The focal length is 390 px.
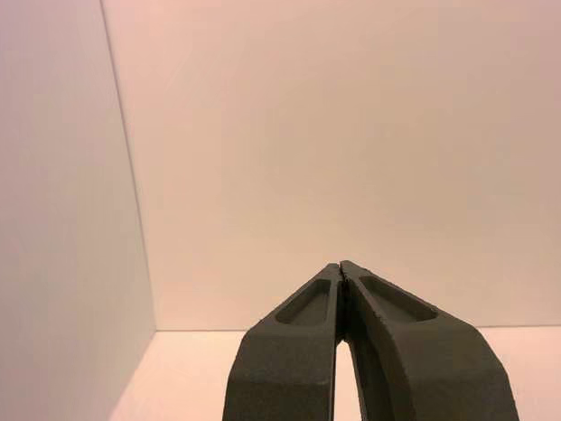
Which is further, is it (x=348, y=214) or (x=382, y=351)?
(x=348, y=214)

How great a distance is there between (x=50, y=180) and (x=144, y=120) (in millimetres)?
176

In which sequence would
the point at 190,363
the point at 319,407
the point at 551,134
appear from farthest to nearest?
1. the point at 190,363
2. the point at 551,134
3. the point at 319,407

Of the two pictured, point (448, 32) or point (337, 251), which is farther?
point (337, 251)

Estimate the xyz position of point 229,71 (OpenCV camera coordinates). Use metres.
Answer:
(-0.067, -0.189, 0.539)

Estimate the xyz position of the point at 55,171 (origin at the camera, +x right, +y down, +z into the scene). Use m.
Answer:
(-0.242, -0.043, 0.444)

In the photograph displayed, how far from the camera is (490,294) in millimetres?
639

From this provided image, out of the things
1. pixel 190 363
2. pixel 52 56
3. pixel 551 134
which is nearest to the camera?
pixel 52 56

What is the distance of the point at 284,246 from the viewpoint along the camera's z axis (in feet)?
2.075

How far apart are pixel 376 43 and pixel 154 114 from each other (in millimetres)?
322

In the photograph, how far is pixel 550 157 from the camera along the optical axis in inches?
21.40

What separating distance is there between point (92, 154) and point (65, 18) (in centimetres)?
15.4

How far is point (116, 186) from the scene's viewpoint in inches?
22.18

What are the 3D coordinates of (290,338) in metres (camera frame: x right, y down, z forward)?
(0.002, 0.027, 0.081)

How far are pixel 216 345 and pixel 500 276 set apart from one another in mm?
493

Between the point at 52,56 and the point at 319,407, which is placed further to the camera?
the point at 52,56

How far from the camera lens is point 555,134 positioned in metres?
0.531

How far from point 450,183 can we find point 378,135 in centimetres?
13.4

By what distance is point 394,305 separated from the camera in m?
0.097

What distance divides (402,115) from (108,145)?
1.323ft

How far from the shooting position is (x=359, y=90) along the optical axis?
1.746ft

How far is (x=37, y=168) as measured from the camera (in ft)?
1.365

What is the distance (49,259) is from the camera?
43.6cm
